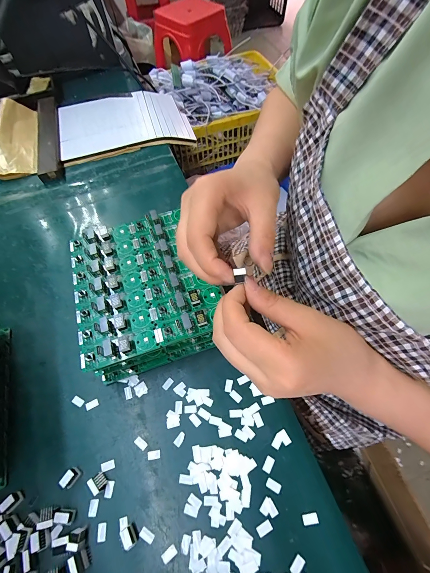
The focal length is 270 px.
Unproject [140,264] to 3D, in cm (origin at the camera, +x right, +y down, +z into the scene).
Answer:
(-7.6, -2.3, 27.5)

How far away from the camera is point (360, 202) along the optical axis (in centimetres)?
17.6

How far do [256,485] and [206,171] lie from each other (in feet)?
3.728

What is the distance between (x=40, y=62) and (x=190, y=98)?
63.0 cm

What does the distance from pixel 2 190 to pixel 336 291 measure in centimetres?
47.5

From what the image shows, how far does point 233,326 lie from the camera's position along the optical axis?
164mm

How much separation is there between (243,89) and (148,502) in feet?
4.002

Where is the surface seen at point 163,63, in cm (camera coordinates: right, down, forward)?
(-32.2, -139.5, 168.0)

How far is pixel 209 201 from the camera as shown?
18.2 cm

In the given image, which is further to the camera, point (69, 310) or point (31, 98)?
point (31, 98)

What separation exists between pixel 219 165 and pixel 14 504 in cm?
117.3

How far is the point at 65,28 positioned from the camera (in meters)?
0.471

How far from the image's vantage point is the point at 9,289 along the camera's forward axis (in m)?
0.318

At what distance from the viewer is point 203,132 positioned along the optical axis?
974 millimetres

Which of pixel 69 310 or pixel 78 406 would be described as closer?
pixel 78 406

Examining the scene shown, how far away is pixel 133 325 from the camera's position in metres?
0.244

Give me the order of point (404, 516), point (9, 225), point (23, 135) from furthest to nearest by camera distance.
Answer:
1. point (404, 516)
2. point (23, 135)
3. point (9, 225)

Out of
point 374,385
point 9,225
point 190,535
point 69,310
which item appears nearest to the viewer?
point 374,385

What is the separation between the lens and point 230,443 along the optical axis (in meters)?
0.233

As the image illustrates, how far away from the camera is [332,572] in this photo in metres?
0.190

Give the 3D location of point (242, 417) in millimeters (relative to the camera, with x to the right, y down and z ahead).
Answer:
(25, 118, 242)

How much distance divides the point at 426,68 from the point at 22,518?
1.342 ft

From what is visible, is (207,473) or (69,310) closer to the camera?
(207,473)
